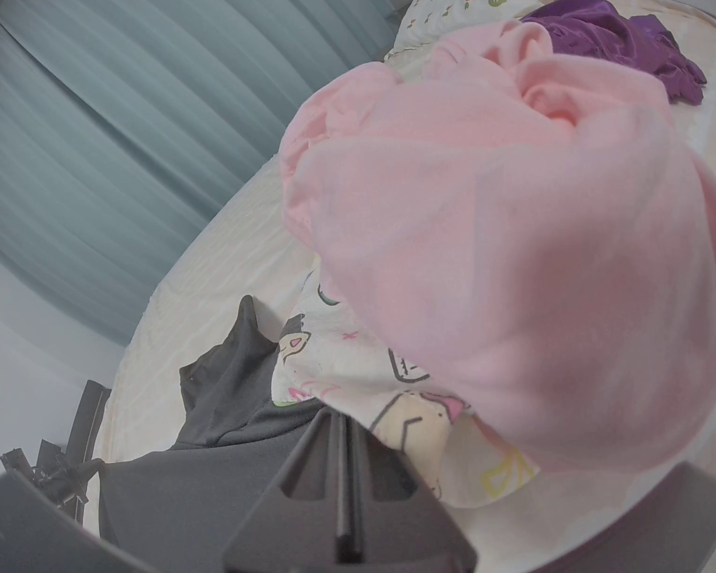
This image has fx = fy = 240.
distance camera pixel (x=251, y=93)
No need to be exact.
Somewhere near 90 cm.
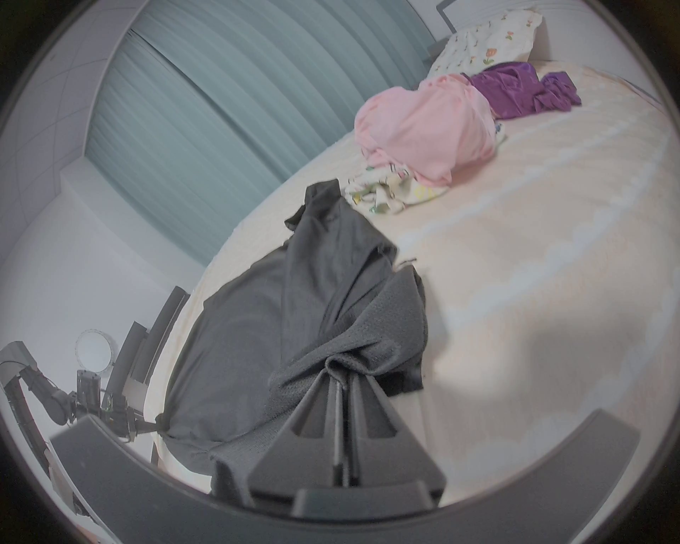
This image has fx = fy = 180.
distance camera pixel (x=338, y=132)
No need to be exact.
Somewhere near 116 cm.
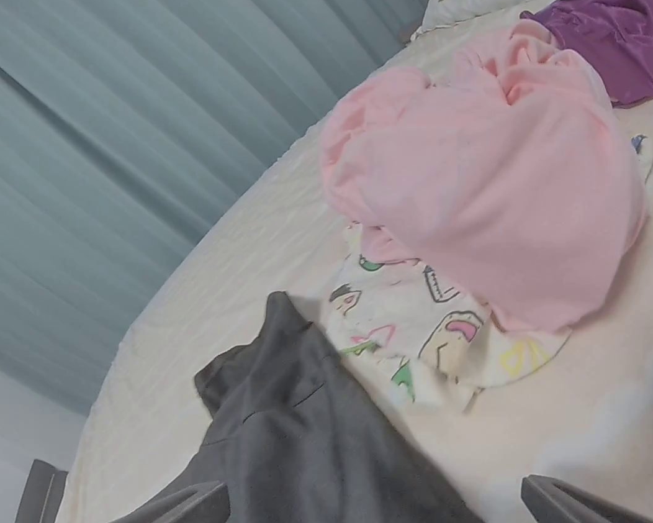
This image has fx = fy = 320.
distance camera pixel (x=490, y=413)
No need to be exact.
Somewhere near 12 cm.
